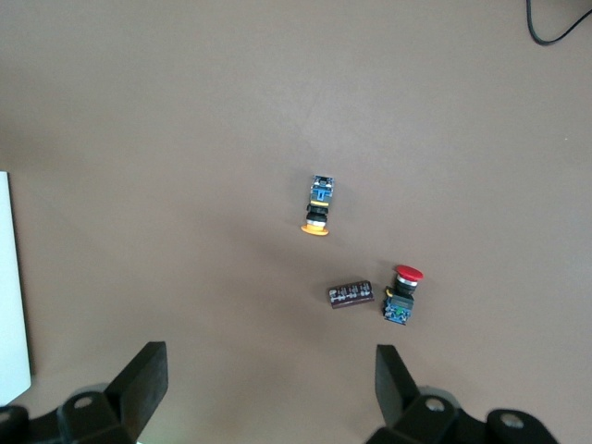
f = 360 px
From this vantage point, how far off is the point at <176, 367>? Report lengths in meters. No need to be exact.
0.56

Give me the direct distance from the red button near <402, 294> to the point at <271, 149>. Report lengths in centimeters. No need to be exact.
28

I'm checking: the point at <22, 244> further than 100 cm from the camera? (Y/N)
N.

